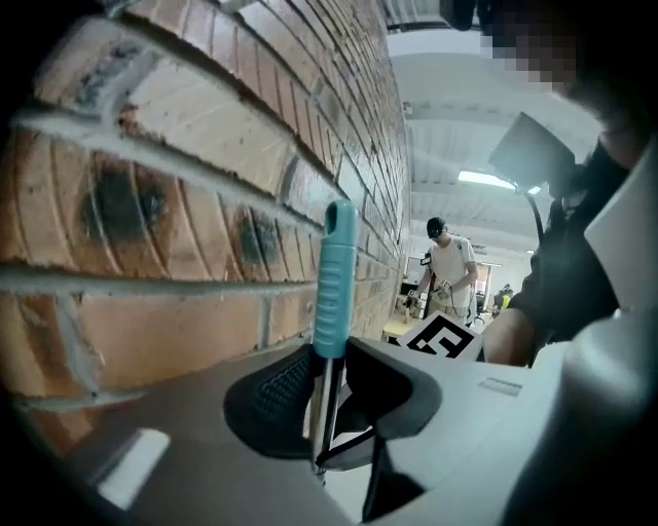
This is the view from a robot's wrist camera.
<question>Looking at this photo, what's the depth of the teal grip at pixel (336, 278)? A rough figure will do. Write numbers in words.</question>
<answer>ninety-two millimetres</answer>
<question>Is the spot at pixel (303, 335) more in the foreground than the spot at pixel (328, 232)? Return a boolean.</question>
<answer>false</answer>
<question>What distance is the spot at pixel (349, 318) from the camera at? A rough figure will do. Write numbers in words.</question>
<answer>ninety-five millimetres</answer>
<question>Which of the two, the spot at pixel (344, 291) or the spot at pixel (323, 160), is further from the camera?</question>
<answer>the spot at pixel (323, 160)</answer>
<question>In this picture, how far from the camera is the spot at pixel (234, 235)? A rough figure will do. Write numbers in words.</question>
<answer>eighty-nine millimetres</answer>
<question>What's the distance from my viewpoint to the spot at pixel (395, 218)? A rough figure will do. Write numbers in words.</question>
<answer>seven hundred thirty-eight millimetres</answer>
